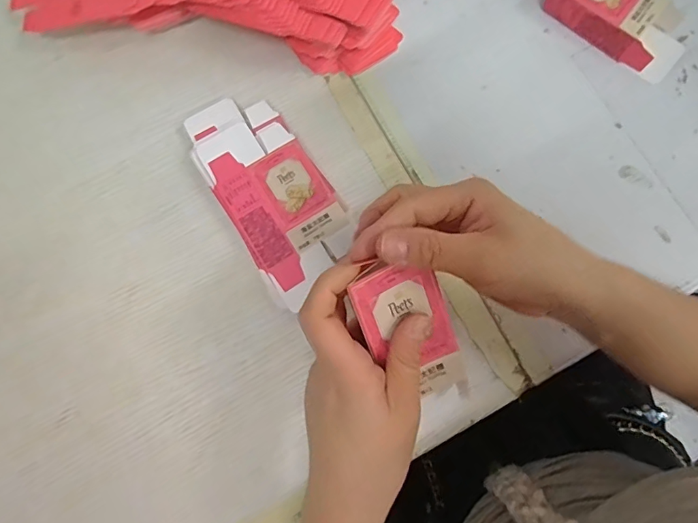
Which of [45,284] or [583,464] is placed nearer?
[583,464]

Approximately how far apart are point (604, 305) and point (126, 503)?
1.264 feet

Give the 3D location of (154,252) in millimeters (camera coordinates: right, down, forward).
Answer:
(-170, -10, 421)

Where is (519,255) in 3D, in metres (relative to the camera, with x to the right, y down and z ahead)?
(0.087, -0.003, 0.226)

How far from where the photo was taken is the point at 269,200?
388mm

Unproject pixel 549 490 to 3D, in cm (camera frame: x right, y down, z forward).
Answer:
(14.9, 16.7, 34.2)

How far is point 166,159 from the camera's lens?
43.1cm

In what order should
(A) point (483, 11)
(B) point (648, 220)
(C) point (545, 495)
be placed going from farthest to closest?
(A) point (483, 11) > (B) point (648, 220) > (C) point (545, 495)

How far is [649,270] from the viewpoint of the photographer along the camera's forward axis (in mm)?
368

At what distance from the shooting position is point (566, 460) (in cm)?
37.1

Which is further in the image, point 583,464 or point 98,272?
point 98,272

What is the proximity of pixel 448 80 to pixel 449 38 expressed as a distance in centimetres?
4.2

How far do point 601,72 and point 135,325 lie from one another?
47.2cm

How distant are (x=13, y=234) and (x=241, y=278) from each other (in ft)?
0.66

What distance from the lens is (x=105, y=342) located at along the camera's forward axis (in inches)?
16.26

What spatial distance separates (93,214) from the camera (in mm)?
423

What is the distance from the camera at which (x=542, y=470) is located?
0.36 m

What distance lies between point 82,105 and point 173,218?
0.450 feet

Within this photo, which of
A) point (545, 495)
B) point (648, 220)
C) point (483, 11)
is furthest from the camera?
point (483, 11)

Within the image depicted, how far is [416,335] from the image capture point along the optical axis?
0.26 m

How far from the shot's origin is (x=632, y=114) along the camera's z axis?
0.39 meters

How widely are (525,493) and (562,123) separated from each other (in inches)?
12.01
